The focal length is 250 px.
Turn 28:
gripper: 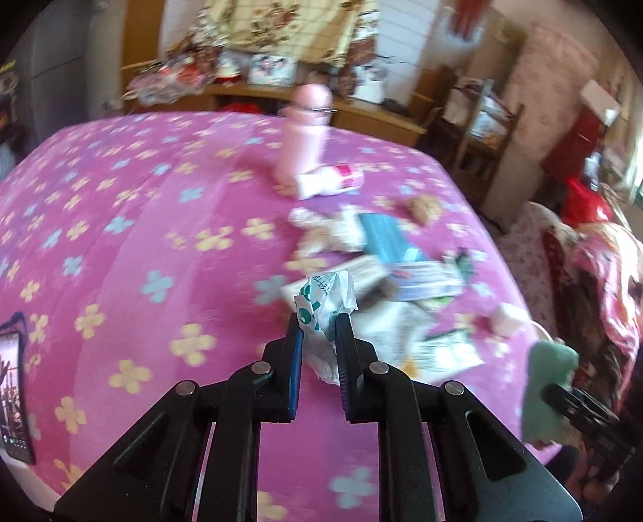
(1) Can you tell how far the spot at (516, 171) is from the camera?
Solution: 48 inches
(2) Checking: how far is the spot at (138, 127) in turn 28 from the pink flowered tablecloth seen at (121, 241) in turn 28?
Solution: 19 inches
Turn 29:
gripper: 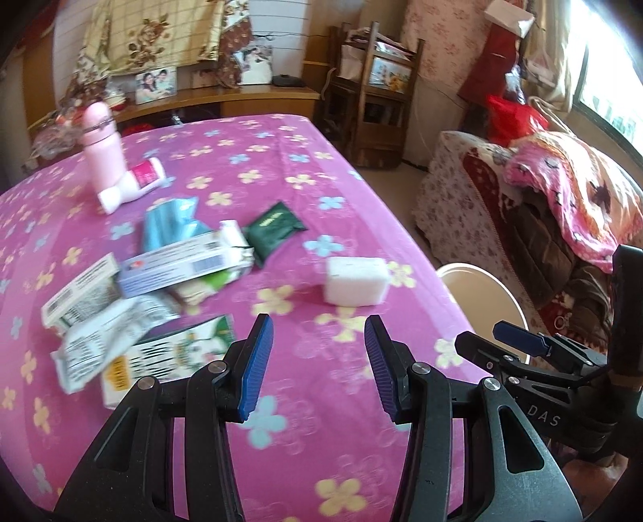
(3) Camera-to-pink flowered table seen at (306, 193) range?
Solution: 14 inches
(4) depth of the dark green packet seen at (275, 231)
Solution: 10 inches
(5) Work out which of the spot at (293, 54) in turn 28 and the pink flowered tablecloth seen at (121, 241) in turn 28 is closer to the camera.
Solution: The pink flowered tablecloth seen at (121, 241) in turn 28
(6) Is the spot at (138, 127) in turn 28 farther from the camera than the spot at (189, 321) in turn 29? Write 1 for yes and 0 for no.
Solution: 1
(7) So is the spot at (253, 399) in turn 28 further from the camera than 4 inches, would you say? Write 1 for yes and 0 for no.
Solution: 0
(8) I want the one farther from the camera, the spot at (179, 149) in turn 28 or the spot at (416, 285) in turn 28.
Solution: The spot at (179, 149) in turn 28
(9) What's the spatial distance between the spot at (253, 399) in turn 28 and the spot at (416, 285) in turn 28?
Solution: 8 inches
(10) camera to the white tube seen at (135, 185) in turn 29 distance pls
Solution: 11 inches
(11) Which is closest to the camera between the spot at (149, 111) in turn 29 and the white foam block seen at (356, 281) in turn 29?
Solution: The white foam block seen at (356, 281) in turn 29
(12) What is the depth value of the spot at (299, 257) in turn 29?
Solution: 11 inches
